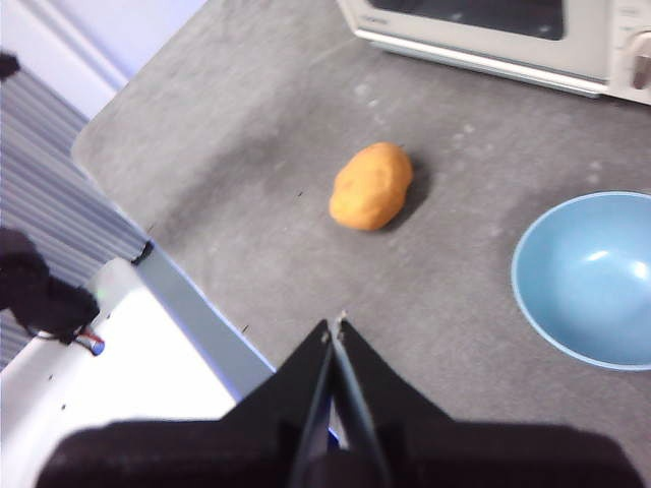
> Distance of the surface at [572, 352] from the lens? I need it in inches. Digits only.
10.7
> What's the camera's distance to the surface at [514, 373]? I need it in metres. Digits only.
0.339
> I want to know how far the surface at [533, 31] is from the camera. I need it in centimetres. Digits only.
38.3
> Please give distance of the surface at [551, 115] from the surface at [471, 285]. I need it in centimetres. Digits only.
18.2
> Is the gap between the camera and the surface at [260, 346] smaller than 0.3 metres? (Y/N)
N
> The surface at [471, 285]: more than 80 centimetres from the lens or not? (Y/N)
N
